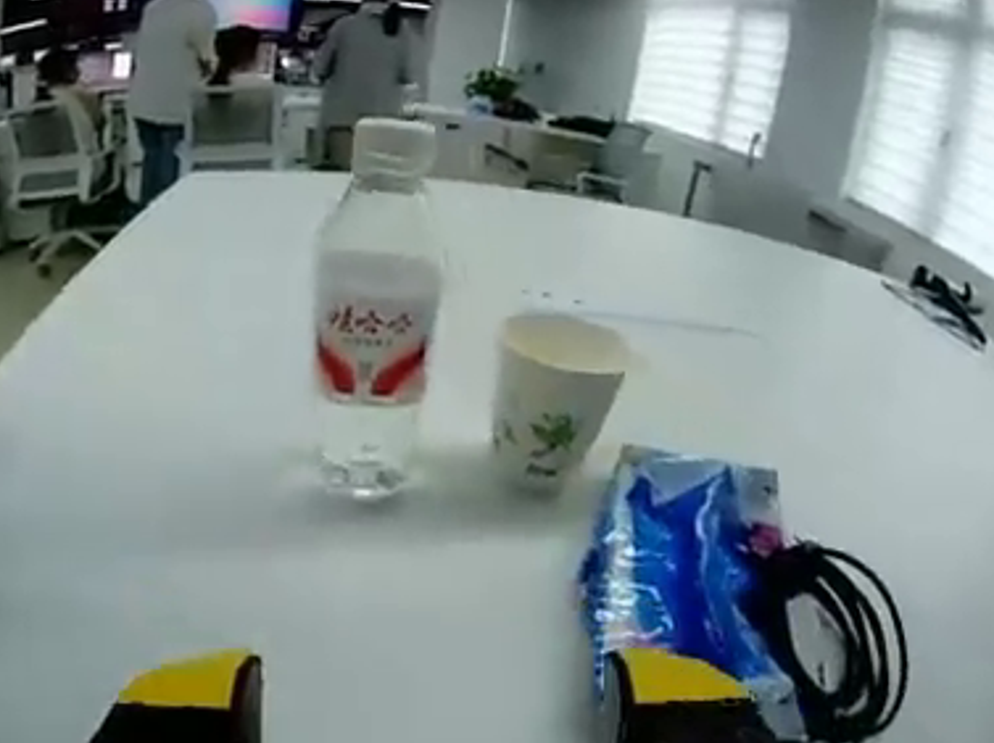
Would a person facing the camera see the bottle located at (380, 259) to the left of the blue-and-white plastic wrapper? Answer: no
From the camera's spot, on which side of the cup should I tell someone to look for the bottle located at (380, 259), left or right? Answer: left
